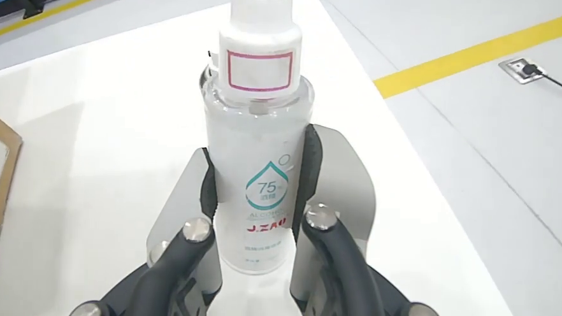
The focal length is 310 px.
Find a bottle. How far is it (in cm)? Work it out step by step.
Position in the image: (259, 100)
Opposite edges: (205, 105), (313, 95)
Size in the image = sqrt((313 - 205)^2 + (105 - 95)^2) = 108 px
Actual size: about 3.4 cm
Distance = focal length * actual size / size in the image = 310 * 3.4 / 108 = 9.8 cm
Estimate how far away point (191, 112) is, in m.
0.312
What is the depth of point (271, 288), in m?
0.205
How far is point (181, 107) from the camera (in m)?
0.319
